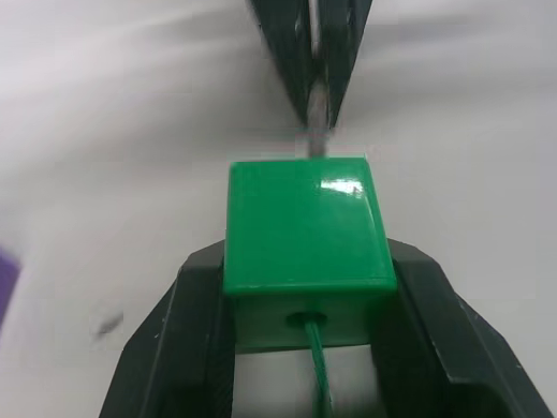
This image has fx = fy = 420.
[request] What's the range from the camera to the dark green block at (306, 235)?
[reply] 3.0 inches or so.
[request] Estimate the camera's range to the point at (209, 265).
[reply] The camera is 3.0 inches from the point at (209, 265).
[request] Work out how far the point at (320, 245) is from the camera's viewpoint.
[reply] 2.9 inches from the camera.
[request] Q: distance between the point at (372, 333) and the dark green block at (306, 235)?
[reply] Close to 1.0 inches.
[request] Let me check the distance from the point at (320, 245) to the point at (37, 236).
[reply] My estimate is 3.7 inches.
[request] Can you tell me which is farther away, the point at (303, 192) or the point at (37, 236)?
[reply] The point at (37, 236) is farther.
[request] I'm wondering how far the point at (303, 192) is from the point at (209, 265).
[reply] I get 0.9 inches.
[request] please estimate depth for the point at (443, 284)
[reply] It's 2.8 inches away.
